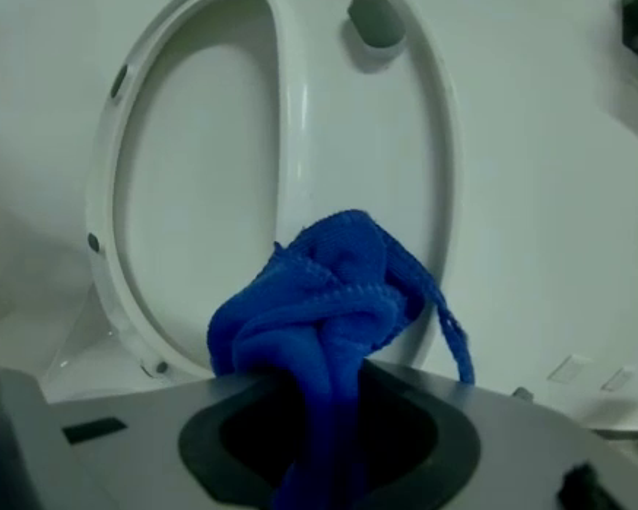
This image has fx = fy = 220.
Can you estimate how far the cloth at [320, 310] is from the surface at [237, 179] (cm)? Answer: 11.2 cm
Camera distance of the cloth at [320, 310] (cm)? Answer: 9.2 cm
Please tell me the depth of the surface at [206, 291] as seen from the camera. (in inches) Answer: 6.9 in
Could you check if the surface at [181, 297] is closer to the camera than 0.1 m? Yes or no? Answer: No
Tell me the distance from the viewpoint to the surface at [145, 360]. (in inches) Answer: 8.5 in
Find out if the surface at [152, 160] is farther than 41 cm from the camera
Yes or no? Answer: No
